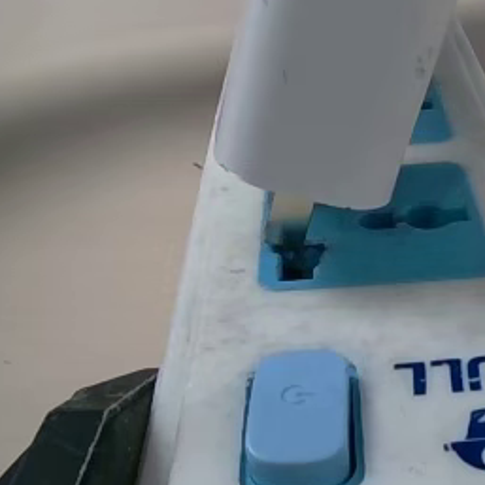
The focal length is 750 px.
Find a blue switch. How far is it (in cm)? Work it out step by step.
Location: (301, 421)
Edges: (246, 422), (355, 422)
Size in pixels = 355 - 246 = 109 px
Actual size ~ 1.0 cm
Depth = focal length * actual size / size in pixels = 750 * 1.0 / 109 = 6.9 cm
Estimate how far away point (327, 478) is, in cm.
6.9
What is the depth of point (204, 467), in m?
0.07
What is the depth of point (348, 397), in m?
0.07
